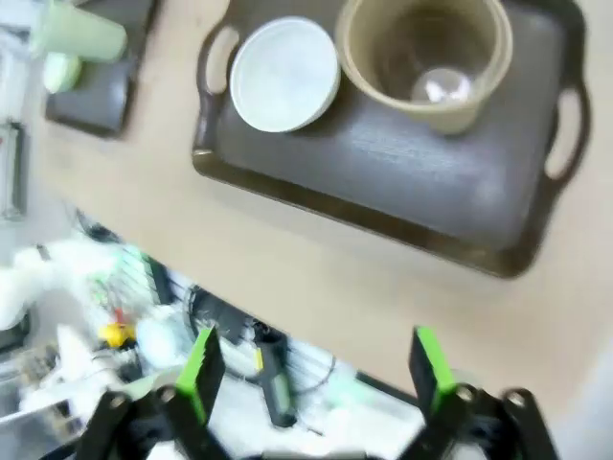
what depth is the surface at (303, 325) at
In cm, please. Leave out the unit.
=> 39.6
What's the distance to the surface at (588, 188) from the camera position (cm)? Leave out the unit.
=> 23.9
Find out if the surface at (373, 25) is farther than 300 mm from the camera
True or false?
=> False.
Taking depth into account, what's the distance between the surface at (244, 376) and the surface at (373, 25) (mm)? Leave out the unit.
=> 639
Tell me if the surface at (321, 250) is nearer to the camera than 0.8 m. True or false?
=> True.
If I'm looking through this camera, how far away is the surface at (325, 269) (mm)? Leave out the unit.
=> 372
